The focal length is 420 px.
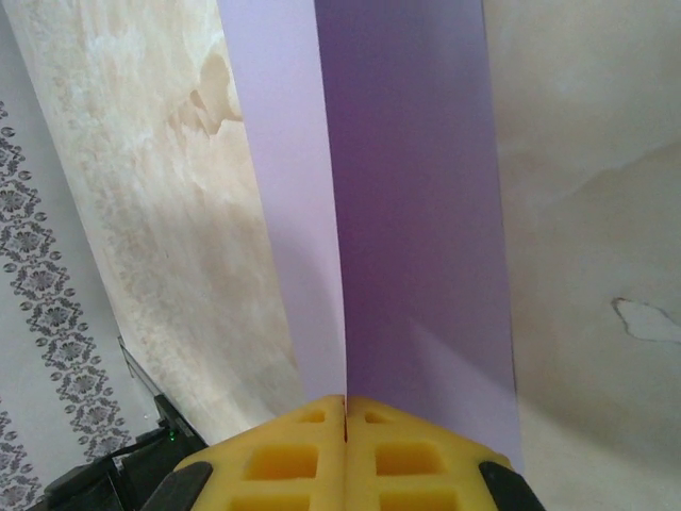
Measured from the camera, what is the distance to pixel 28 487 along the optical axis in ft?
2.07

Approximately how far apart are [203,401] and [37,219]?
44.1 centimetres

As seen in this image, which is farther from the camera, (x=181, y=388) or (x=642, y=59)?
(x=181, y=388)

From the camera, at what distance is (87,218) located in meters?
0.53

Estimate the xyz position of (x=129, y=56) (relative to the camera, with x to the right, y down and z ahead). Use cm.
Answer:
(-11.5, -11.0, 22.5)

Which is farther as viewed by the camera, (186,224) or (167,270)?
(167,270)

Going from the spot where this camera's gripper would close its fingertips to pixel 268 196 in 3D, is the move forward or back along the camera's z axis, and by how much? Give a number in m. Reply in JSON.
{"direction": "forward", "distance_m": 0.063}

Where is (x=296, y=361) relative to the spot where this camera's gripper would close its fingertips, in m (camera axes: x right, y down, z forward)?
(-0.020, 0.010, 0.093)

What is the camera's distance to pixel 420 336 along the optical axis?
0.11m

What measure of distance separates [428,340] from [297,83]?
81 millimetres

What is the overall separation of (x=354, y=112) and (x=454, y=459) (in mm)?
75

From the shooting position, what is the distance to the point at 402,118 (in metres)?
0.09

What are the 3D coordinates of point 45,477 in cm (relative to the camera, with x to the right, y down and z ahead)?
(-45.8, 33.7, 64.3)

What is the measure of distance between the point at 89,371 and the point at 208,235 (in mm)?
584

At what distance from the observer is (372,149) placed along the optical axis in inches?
3.86

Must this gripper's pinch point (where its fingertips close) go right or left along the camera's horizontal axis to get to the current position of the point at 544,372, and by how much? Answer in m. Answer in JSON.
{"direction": "right", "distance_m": 0.044}

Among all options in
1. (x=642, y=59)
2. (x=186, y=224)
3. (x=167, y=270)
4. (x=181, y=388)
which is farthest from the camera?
(x=181, y=388)

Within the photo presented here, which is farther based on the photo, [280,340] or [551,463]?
[280,340]

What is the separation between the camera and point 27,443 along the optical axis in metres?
0.62

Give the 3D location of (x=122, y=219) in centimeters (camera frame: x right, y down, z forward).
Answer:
(-19.4, -3.6, 37.0)

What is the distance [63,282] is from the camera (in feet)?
2.05

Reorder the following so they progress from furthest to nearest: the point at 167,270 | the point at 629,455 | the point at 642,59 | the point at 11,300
the point at 11,300
the point at 167,270
the point at 629,455
the point at 642,59

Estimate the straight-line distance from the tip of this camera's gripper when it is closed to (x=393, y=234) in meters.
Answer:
0.04

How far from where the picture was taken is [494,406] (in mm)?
102

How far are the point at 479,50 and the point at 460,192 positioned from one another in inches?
1.08

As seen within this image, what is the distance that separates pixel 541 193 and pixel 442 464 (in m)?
0.05

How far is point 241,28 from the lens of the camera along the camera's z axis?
0.444ft
